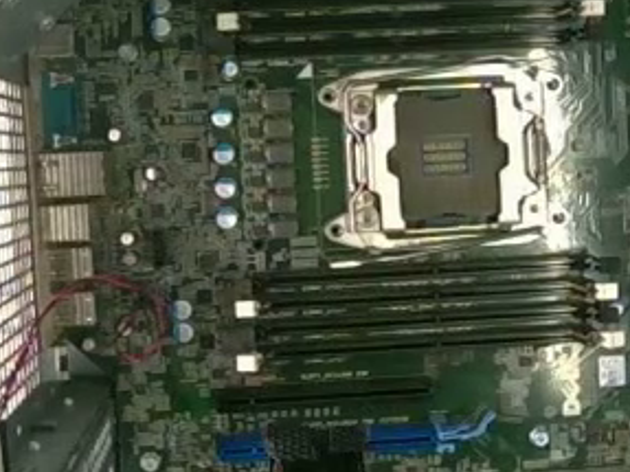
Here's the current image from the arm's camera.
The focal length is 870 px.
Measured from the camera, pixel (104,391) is 35.0 cm away.
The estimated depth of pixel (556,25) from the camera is 35.9 cm.
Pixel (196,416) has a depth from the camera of 36.6 cm.
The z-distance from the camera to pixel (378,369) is 36.9 cm.
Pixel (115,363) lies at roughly 36.1 cm from the camera.
